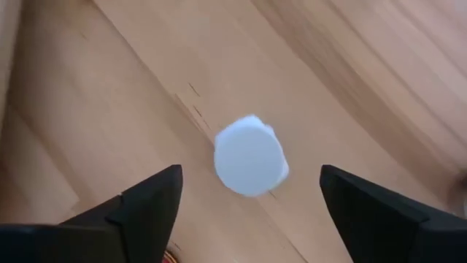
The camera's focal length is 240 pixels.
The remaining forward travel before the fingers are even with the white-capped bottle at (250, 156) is 3 cm.
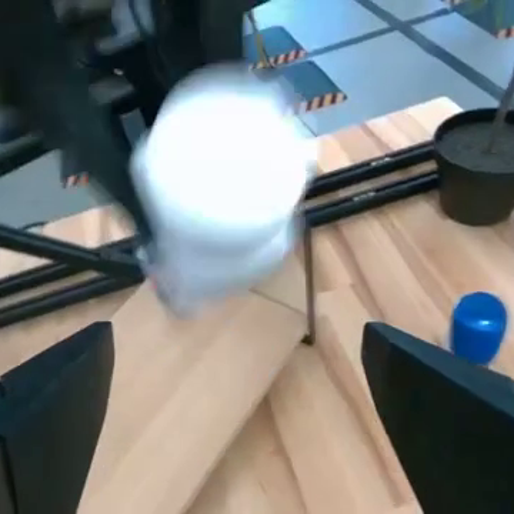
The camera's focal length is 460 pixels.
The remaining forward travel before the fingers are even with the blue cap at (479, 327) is 24 cm.
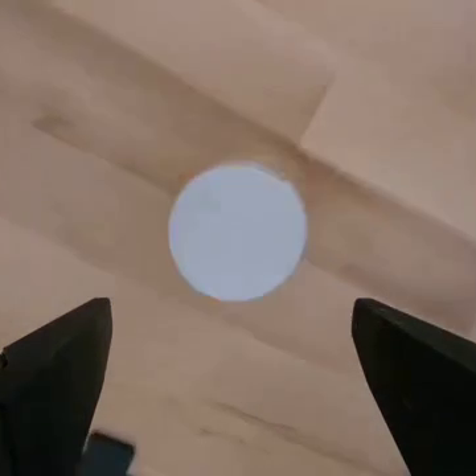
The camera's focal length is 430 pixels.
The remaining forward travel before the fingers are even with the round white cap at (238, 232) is 3 cm.
